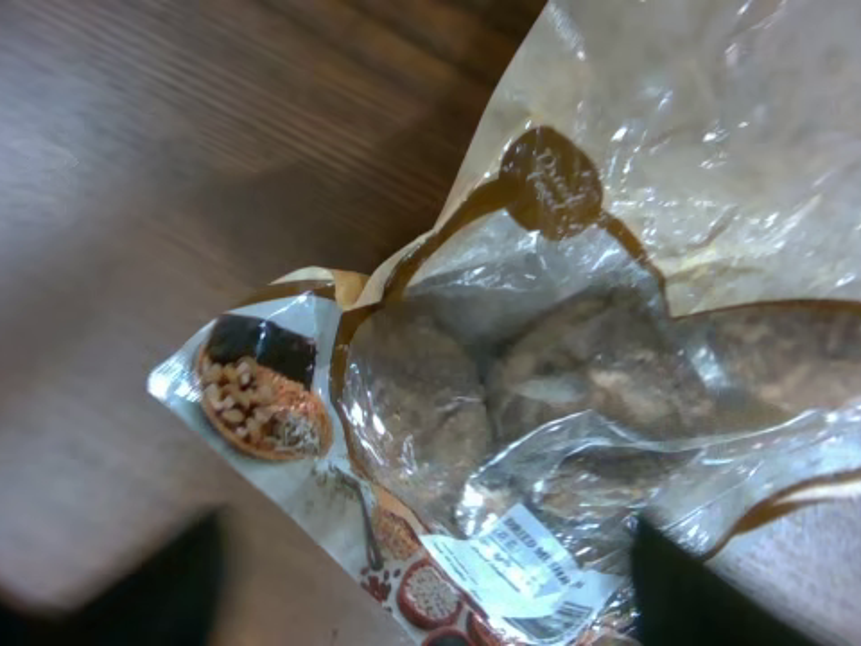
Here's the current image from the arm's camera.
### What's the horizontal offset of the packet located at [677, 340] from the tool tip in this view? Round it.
5 centimetres right

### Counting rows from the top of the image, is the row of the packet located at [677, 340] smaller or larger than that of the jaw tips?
smaller

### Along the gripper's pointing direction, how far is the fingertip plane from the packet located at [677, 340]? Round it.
approximately 4 centimetres

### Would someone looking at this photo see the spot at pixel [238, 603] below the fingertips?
yes

